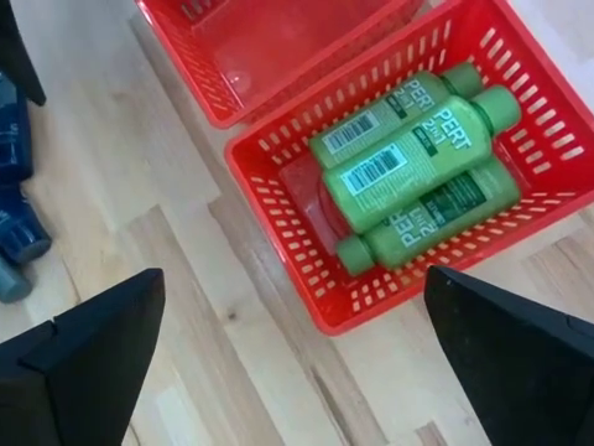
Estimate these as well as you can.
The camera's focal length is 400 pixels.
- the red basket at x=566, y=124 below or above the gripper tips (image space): above
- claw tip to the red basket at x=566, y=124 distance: 16.0 cm
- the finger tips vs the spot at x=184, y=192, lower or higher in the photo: lower
